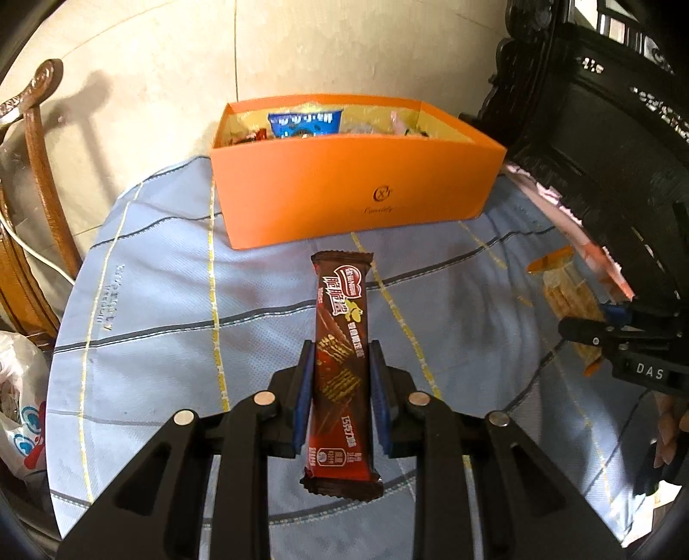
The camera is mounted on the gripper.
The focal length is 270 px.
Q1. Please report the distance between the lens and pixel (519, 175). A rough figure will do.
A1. 0.43 m.

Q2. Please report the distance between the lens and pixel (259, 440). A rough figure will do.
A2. 0.06 m.

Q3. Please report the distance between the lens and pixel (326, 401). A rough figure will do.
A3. 0.10 m.

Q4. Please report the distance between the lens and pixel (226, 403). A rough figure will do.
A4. 0.17 m.

